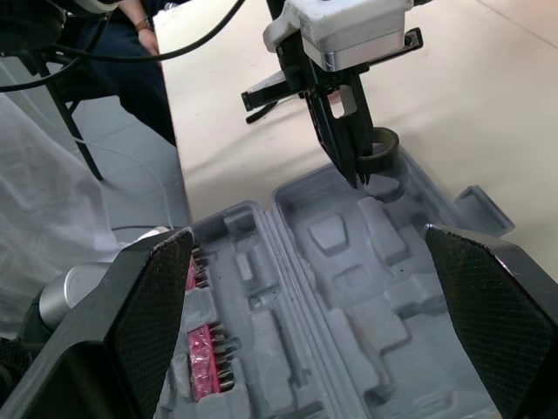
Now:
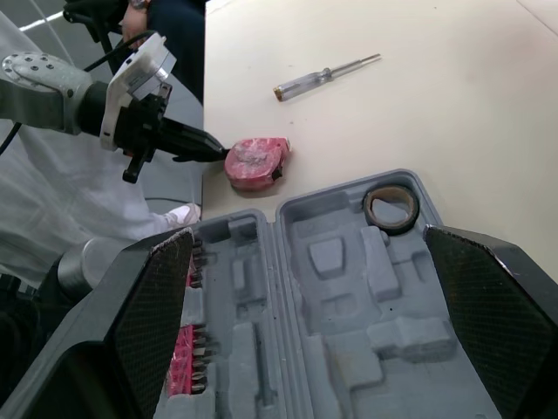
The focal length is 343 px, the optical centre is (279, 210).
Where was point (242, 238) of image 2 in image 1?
[240, 232]
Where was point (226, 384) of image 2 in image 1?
[254, 375]
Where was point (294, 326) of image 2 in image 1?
[313, 304]
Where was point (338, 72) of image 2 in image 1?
hidden
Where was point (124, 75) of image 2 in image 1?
moved
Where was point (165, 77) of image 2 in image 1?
moved
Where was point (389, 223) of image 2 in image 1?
[383, 192]
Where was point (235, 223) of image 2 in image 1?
[231, 217]
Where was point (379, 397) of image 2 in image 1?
[410, 354]
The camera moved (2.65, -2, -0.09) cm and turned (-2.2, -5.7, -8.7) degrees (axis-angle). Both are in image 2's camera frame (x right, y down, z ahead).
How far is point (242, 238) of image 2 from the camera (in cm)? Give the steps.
In image 1: (240, 232)
Lens distortion: small
Without the rotation = (240, 232) rotated by (2.2, 5.7, 8.7) degrees = (272, 215)
Shift in x = 272 - 242 = 30 px
Pixels from centre = 272 - 279 = -7 px
Depth = (focal length * move right - pixels from centre * move ahead) / shift = (343 * 2.65 - (-7) * (-0.09)) / 30 = (908.95 - 0.63) / 30 = 908.32 / 30 = 30.3 cm
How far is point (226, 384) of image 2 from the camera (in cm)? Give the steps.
In image 1: (254, 375)
Lens distortion: small
Without the rotation = (254, 375) rotated by (2.2, 5.7, 8.7) degrees = (265, 355)
Shift in x = 265 - 226 = 39 px
Pixels from centre = 265 - 279 = -14 px
Depth = (focal length * move right - pixels from centre * move ahead) / shift = (343 * 2.65 - (-14) * (-0.09)) / 39 = (908.95 - 1.26) / 39 = 907.69 / 39 = 23.3 cm
